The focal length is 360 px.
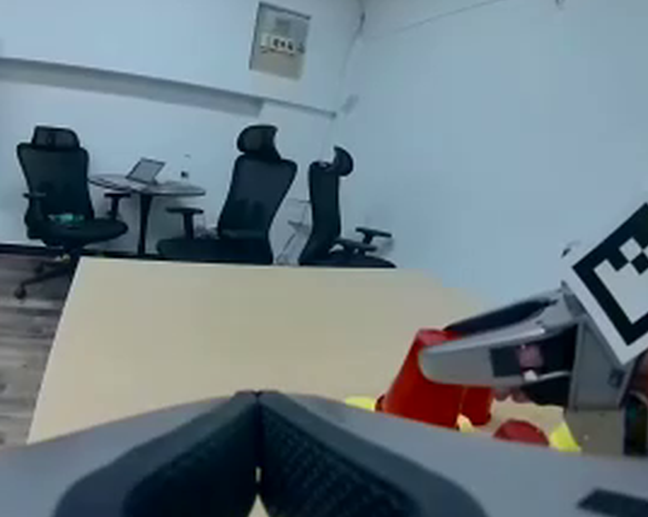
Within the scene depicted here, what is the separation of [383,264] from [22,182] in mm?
2637

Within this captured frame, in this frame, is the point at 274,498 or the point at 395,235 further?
the point at 395,235

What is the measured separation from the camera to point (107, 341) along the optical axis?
0.430 meters

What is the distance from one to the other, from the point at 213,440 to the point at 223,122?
9.441 ft

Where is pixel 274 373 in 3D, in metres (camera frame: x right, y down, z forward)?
(-0.062, 0.152, 0.471)

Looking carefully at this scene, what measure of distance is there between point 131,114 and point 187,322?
7.839 ft

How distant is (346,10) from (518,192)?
2158 millimetres

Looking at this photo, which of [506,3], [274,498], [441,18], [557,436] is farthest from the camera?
[441,18]

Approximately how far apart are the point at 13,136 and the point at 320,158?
2.464 m

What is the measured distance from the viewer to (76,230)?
1.799 meters

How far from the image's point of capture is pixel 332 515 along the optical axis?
86mm

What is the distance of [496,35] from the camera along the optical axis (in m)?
1.767

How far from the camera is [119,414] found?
0.322 meters

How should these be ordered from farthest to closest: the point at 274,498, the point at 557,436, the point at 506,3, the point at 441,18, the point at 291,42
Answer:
the point at 291,42 > the point at 441,18 > the point at 506,3 > the point at 557,436 > the point at 274,498

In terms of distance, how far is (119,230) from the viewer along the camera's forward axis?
1908mm

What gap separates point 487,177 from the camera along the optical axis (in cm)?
192.6

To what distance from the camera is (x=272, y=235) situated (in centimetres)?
308.1

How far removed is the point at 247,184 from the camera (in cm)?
209.4

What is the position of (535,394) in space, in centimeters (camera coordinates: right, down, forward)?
(15.5, 10.0, 25.2)

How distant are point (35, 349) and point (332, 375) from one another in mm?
1589

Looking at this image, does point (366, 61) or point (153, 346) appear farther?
point (366, 61)

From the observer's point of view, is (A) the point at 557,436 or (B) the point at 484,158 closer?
(A) the point at 557,436

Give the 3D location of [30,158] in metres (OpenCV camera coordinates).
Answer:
(-1.867, -0.616, 1.798)
